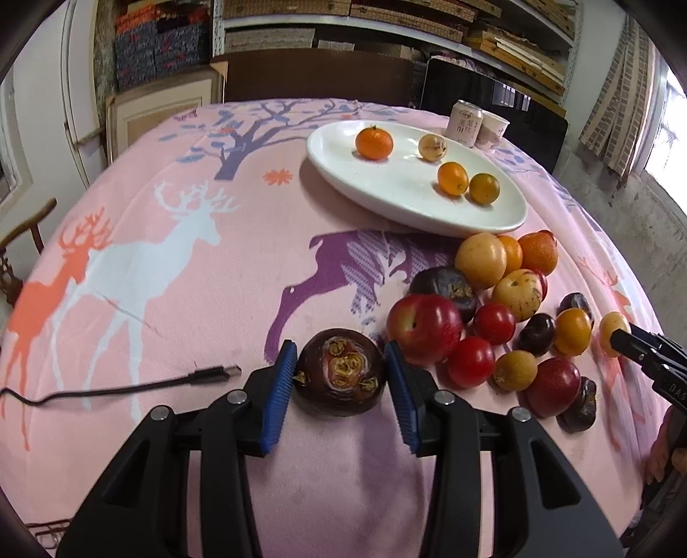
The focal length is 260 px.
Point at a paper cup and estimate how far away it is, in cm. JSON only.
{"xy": [490, 134], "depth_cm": 41.7}
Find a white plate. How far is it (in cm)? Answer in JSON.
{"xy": [399, 189], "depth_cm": 25.4}
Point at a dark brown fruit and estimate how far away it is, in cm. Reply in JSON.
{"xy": [339, 376], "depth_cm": 10.5}
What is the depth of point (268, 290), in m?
0.17
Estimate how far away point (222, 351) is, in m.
0.14
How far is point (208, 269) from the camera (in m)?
0.17
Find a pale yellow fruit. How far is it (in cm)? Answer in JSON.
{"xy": [480, 258], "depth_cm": 16.7}
